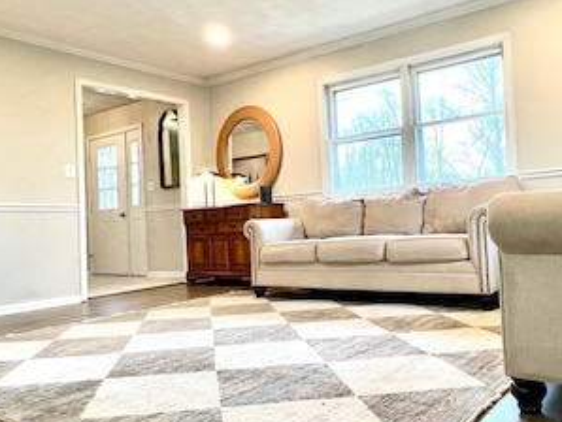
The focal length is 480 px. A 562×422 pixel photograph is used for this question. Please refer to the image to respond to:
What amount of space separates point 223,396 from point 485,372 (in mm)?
922

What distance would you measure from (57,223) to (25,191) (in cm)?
36

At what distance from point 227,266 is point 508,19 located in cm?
333

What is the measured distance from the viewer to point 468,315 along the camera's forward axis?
2617mm

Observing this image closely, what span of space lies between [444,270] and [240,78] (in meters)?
3.47

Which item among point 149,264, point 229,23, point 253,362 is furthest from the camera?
point 149,264

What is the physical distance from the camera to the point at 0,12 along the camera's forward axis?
4163 mm

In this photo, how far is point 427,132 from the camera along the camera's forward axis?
4034mm

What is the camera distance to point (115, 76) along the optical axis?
5.15m

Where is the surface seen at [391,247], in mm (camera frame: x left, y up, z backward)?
(-768, -247, -3134)

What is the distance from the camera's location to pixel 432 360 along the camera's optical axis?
183cm

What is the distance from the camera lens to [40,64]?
4.71 meters

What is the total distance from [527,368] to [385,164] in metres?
3.21

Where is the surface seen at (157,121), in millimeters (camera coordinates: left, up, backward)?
(1433, 1131, -6512)

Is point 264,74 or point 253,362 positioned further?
point 264,74

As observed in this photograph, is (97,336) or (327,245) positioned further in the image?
(327,245)

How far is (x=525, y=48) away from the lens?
3373mm

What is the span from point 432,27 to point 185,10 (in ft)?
6.59

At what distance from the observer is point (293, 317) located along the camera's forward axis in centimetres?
299

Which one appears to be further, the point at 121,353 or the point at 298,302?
the point at 298,302

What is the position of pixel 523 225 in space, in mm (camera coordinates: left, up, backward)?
(-662, -39, -1191)

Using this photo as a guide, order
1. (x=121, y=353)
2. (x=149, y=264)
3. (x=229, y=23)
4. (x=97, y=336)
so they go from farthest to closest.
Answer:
(x=149, y=264) > (x=229, y=23) > (x=97, y=336) > (x=121, y=353)

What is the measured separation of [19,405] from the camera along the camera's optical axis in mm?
1839
